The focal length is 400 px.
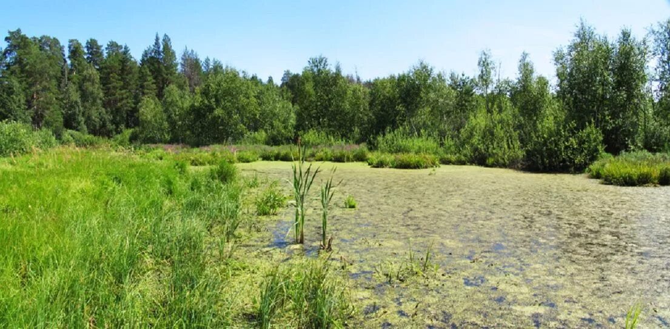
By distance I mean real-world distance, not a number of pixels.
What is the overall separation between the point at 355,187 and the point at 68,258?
18.8 feet

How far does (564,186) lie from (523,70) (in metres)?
11.9

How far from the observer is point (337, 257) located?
3.51m

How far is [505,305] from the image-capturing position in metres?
2.54

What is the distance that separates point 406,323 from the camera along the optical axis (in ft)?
7.64

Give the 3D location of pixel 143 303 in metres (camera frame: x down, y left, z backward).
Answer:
(0.74, 1.02, -2.14)

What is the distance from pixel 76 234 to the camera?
277 centimetres

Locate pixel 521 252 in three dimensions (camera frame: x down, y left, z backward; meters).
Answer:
(0.79, -1.68, -3.60)

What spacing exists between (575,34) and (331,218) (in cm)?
1583

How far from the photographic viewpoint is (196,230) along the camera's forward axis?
340cm

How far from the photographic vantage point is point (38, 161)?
6.20 meters

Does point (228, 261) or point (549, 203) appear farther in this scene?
point (549, 203)

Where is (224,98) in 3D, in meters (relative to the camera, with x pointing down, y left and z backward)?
(-4.05, 6.77, -24.41)

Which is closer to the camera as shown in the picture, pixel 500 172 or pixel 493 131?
pixel 500 172

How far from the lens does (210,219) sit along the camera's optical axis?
443 cm

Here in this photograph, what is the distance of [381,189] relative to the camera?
24.3 ft

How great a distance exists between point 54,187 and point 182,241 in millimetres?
2165

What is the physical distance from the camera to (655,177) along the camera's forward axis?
7.61 m

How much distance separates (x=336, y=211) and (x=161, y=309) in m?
3.53

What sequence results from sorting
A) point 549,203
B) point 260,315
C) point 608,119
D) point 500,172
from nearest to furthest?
point 260,315 → point 549,203 → point 500,172 → point 608,119

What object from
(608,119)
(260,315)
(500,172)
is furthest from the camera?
(608,119)

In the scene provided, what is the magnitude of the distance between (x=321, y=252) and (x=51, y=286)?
2072 millimetres

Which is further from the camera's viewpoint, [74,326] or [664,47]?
[664,47]
